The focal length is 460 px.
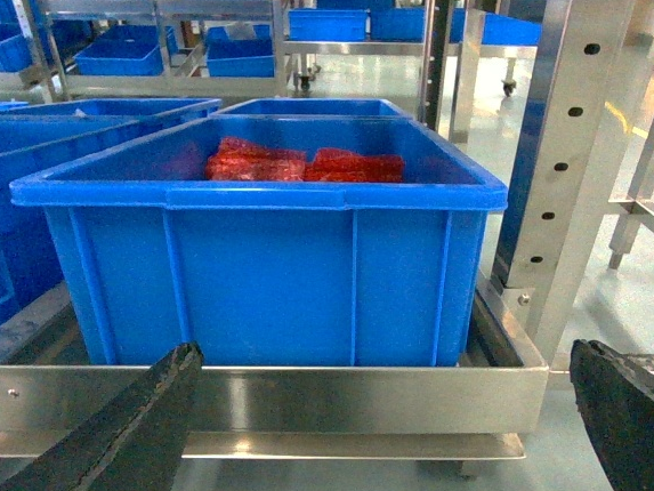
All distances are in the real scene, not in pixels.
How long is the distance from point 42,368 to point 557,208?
0.47m

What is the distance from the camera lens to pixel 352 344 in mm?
365

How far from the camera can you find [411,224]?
32.2 centimetres

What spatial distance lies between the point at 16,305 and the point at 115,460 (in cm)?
48.4

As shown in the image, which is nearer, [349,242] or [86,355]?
[349,242]

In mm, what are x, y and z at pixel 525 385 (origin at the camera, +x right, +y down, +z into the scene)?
(161, 114, 363)

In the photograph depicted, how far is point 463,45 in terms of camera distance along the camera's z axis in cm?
98.4

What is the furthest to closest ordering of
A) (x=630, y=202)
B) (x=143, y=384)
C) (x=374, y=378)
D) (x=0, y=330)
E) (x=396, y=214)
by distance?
1. (x=630, y=202)
2. (x=0, y=330)
3. (x=374, y=378)
4. (x=396, y=214)
5. (x=143, y=384)

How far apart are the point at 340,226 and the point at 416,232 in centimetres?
5.4

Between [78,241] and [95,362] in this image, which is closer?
[78,241]

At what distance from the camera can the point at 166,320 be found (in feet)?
1.20

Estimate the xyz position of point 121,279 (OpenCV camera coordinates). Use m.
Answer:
(-0.156, 0.026, 0.353)

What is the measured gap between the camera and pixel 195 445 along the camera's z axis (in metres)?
0.39

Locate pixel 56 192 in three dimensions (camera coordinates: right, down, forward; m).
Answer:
(-0.185, -0.036, 0.319)

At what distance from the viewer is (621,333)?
938 mm

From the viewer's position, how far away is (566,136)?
0.40 metres

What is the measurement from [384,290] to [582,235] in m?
0.28

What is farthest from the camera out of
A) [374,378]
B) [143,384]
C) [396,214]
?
[374,378]

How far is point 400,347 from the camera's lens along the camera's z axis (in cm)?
37.0

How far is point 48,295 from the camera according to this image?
1.582 ft

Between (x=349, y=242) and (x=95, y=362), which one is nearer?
(x=349, y=242)

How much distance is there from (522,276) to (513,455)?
0.18m

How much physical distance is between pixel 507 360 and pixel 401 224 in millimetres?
170
